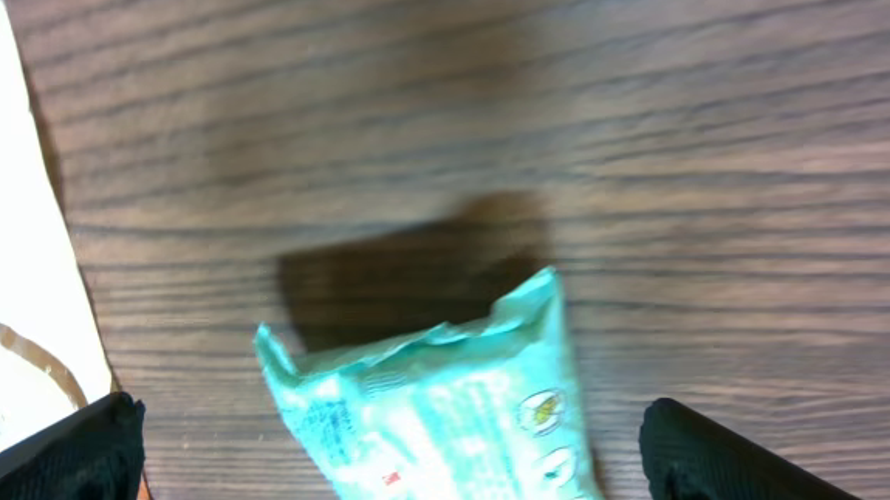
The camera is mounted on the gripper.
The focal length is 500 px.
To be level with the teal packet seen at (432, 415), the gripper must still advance 1.4 cm.
